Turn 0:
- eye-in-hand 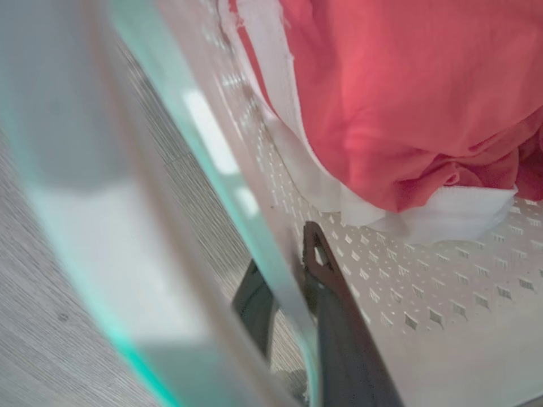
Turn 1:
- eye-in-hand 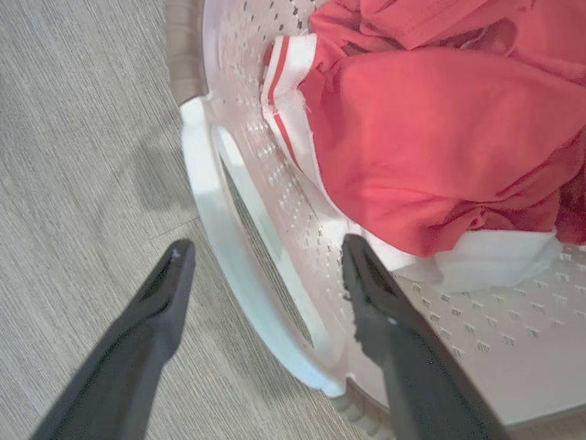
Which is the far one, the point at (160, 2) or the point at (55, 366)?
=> The point at (55, 366)
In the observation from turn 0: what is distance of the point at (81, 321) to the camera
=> 0.302 m
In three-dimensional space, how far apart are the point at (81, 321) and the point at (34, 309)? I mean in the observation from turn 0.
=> 0.045 m
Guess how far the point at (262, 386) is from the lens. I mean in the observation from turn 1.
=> 0.344 m
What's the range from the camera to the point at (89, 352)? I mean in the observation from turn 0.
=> 0.319 m
